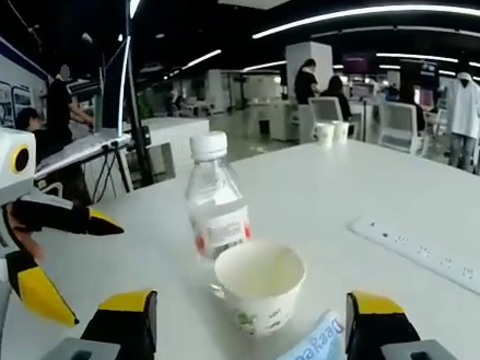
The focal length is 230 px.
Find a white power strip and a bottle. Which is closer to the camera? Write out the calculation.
White power strip: at (429, 255), depth ≈ 25.5 cm
Bottle: at (214, 217), depth ≈ 19.7 cm
Comparison: 19.7 < 25.5
Closer: bottle
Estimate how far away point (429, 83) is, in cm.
205.4
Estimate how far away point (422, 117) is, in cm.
188.1
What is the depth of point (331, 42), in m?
4.685
